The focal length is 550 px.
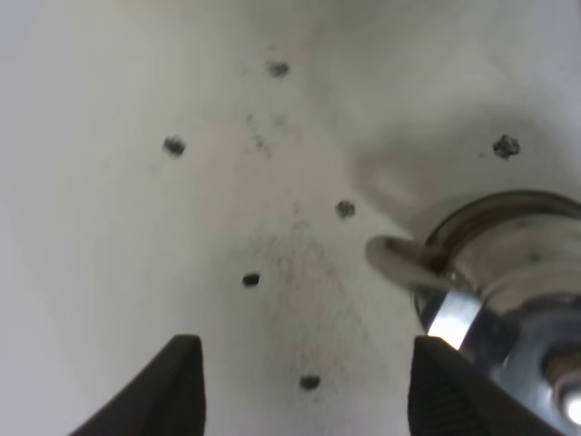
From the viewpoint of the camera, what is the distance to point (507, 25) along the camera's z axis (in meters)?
0.236

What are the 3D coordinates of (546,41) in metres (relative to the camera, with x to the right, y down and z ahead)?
(0.106, -0.076, 0.234)

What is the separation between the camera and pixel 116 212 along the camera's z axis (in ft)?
0.959

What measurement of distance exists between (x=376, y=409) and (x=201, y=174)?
150 millimetres

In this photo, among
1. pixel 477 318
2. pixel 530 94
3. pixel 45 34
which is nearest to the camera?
pixel 477 318

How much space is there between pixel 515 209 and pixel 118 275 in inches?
8.04

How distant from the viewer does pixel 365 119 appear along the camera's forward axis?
10.09 inches

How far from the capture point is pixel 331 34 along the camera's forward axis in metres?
0.251

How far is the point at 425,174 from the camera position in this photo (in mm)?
257

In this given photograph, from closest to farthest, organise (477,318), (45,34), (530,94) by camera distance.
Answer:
(477,318) < (530,94) < (45,34)

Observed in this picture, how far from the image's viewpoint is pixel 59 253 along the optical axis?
11.98 inches

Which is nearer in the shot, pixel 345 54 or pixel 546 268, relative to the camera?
pixel 546 268

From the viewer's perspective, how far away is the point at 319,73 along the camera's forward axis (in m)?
0.256

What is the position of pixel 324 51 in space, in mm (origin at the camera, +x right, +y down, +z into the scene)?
(13, -78, 253)

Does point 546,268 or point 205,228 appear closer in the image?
point 546,268

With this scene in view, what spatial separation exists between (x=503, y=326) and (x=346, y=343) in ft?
0.366

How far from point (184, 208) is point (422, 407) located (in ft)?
0.654

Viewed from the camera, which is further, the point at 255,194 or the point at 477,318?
the point at 255,194

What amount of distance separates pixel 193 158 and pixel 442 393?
20.6cm

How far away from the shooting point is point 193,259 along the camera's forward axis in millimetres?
289

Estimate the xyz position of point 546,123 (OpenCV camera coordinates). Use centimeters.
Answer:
(10.9, -4.3, 24.2)

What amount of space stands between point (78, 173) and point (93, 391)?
126 mm

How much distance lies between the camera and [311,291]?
0.280 meters
